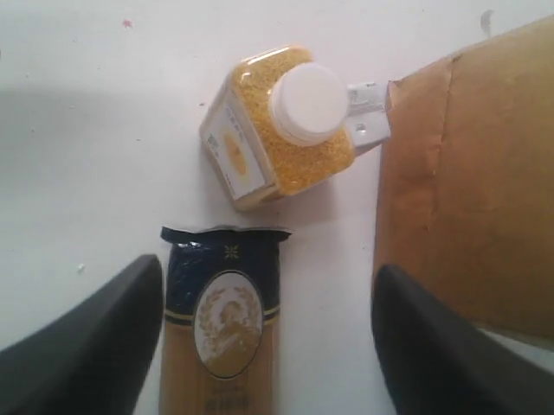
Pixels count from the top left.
**Distance, the yellow-grain bottle at (294,120) to pixel (110,55), in centimeters?**
Around 20.7 centimetres, point to point.

**which is deeper pixel (245,272) or the yellow-grain bottle at (294,120)**
I think pixel (245,272).

**what is distance between pixel (273,322) and pixel (15,284)
Answer in centimeters.**
roughly 18.3 centimetres

**If you stretched a string from pixel (245,272) straight to pixel (13,336), how long would it be, in centimeters?**
They're about 16.0 centimetres apart.

**Okay, pixel (13,336) versus pixel (110,55): which one's closer to the camera?**
Pixel (13,336) is closest.

**pixel (15,284) further from lens than pixel (167,86)
Reply YES or NO.**
NO

**What's the z-distance of pixel (273,322) from the camera, in centimeters?**
Estimated at 32.6 centimetres.

